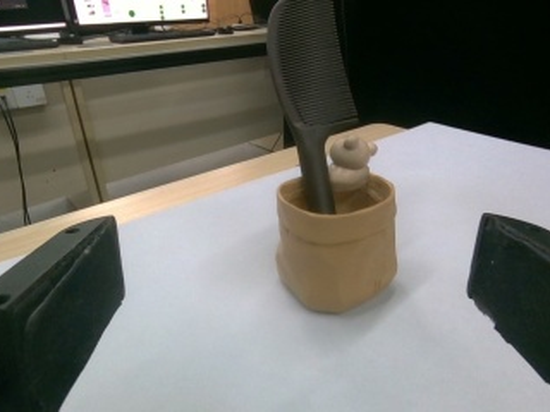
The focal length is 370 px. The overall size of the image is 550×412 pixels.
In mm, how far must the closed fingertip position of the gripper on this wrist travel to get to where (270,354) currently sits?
138

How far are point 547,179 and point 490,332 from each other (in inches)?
11.02

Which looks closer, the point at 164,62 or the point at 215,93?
the point at 164,62

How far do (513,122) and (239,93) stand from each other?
1074 millimetres

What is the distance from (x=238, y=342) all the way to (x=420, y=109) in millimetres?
1040

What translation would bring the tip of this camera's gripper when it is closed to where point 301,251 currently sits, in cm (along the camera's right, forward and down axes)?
(1.2, 11.8, 2.1)

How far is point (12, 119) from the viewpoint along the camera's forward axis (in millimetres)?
1121

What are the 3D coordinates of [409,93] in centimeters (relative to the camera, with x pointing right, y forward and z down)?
(39.7, 112.0, -33.3)

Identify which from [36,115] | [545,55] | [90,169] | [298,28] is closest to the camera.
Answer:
[298,28]

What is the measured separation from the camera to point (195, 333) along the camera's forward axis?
23.8 cm

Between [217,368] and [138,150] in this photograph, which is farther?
[138,150]

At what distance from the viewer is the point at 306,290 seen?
24.5 centimetres

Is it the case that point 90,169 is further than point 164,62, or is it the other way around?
point 90,169

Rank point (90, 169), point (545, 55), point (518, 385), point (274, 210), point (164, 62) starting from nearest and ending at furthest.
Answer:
point (518, 385)
point (274, 210)
point (545, 55)
point (164, 62)
point (90, 169)

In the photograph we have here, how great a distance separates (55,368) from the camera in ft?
0.210

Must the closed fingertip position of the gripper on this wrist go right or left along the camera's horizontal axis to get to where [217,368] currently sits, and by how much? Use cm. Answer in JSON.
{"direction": "left", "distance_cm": 3.8}

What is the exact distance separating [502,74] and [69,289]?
3.351 feet

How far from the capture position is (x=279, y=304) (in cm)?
26.1

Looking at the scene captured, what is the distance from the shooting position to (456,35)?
944 millimetres

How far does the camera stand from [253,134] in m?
1.769

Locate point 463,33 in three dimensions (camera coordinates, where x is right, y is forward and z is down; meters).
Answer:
(0.459, 0.928, -0.423)

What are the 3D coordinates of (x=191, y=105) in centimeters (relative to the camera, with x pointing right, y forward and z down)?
(-34.2, 151.1, -41.1)

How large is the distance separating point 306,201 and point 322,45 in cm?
10.7

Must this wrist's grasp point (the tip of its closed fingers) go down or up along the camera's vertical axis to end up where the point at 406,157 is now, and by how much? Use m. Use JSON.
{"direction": "up", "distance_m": 0.071}

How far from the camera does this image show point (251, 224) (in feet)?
1.159

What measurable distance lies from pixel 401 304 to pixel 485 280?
18.4 cm

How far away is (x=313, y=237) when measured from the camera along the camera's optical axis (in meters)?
0.221
